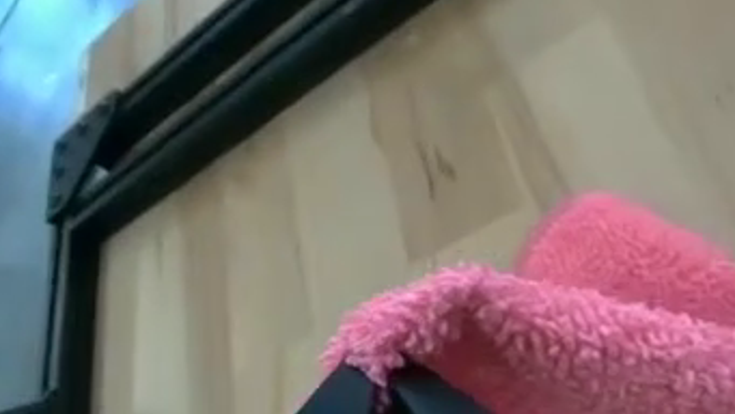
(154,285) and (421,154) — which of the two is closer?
(421,154)

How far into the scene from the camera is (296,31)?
309 mm

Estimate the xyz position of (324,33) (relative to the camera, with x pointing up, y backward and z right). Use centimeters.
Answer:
(7.3, -30.0, -1.9)

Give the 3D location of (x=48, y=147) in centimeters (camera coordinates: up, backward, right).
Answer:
(22.7, -258.1, -121.5)

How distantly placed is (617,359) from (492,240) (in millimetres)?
119

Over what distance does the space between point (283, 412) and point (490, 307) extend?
159mm

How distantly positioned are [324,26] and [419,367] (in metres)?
0.225

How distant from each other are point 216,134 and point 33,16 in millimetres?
3519

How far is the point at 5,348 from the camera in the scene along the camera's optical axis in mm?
2161

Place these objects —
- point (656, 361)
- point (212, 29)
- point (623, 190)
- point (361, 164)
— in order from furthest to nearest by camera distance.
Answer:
1. point (212, 29)
2. point (361, 164)
3. point (623, 190)
4. point (656, 361)

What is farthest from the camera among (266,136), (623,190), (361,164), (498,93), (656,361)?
(266,136)

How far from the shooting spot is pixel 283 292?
0.891 feet

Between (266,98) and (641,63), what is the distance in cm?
16.2

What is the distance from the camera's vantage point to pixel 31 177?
2580 mm

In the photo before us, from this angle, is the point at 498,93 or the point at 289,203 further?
the point at 289,203

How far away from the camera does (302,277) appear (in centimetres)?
26.9

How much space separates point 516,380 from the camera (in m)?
0.107

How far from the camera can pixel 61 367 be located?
31.8 centimetres

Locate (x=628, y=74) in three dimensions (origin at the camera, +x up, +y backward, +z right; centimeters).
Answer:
(3.9, -22.0, 7.8)

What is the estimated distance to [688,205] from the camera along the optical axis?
192 millimetres

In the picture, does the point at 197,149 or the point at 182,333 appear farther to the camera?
the point at 197,149

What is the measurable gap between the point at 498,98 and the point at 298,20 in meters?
0.108

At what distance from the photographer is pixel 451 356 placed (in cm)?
10.5
